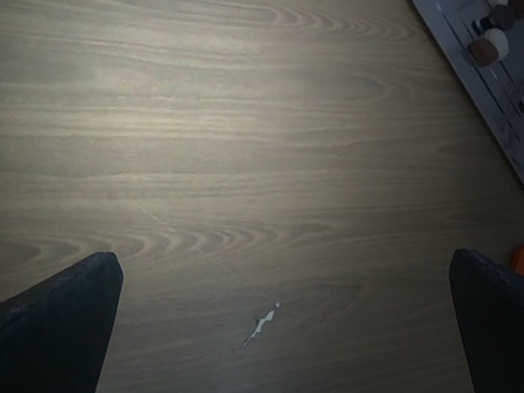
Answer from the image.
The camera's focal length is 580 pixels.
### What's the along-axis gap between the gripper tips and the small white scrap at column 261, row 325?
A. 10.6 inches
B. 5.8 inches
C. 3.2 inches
B. 5.8 inches

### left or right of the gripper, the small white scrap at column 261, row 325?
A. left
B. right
A. left

